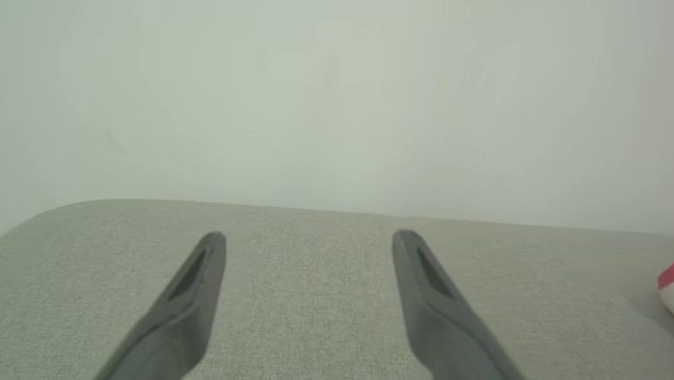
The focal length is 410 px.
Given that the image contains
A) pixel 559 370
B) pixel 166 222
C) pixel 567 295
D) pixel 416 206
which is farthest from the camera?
pixel 416 206

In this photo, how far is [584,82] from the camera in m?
0.600

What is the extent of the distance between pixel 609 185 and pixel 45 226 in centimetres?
76.0

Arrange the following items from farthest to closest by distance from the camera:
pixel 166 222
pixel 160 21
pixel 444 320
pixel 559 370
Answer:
1. pixel 160 21
2. pixel 166 222
3. pixel 559 370
4. pixel 444 320

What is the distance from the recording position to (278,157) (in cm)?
61.7

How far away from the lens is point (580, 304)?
0.331m

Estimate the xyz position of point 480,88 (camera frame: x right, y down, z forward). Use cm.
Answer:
(19.6, -13.7, 59.8)

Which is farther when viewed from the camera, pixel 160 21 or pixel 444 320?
pixel 160 21

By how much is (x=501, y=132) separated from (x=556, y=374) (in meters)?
0.421

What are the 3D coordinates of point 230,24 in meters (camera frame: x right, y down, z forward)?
(-0.142, -0.217, 0.558)

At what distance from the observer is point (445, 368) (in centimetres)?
8.0

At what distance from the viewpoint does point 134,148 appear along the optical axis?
0.605m

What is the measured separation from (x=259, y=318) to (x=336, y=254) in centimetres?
10.8

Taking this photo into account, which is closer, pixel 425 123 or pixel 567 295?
pixel 567 295

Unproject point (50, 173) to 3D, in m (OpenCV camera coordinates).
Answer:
(-0.448, -0.028, 0.613)

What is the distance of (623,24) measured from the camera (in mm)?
577

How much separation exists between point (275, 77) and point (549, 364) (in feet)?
1.540

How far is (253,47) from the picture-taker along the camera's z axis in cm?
56.8

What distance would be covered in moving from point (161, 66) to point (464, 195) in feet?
1.573

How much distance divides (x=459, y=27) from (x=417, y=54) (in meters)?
0.061

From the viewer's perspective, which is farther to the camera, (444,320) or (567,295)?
(567,295)

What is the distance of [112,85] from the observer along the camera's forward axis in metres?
0.575

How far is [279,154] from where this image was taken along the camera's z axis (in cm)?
61.7
